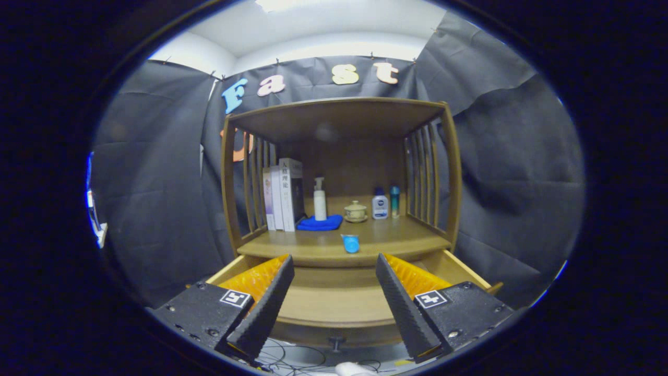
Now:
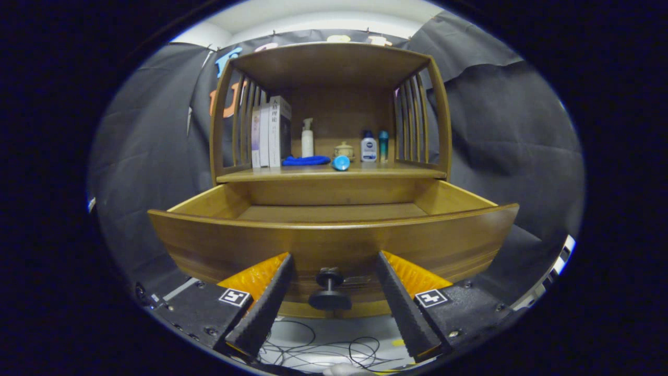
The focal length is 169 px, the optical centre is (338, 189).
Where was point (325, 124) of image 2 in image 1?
[336, 179]
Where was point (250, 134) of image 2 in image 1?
[263, 197]
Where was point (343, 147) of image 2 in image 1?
[354, 208]
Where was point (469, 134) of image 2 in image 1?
[480, 173]
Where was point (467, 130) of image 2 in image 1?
[479, 168]
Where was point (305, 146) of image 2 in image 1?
[317, 207]
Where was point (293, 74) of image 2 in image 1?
[299, 131]
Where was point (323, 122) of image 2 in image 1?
[335, 177]
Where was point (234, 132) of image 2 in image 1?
[246, 199]
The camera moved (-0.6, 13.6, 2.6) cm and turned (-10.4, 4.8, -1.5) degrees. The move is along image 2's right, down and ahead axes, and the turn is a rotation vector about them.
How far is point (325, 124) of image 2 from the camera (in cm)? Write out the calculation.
In image 1: (336, 179)
Lens distortion: too large to triangulate
Depth ≈ 62.4 cm
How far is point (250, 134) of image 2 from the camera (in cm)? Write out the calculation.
In image 1: (263, 197)
Lens distortion: too large to triangulate
Depth ≈ 48.3 cm
